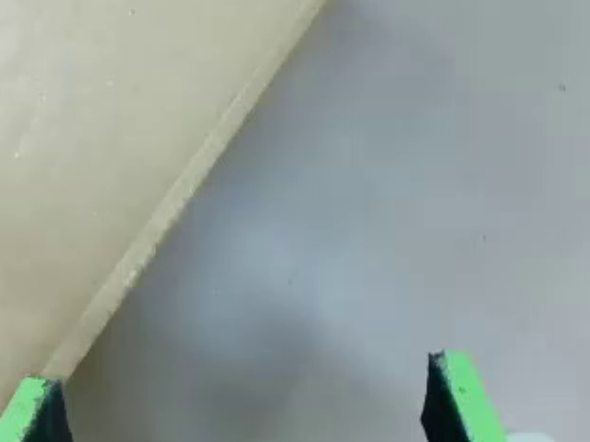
In this picture, how far from the camera is pixel column 401, row 397?
~273 mm
In this picture, how far from the camera is pixel column 543, row 167?
~301 mm
In this picture, how far from the camera is pixel column 329, row 141?
~277 mm
In this picture, how far from the camera is pixel column 310, row 16?
~168 mm
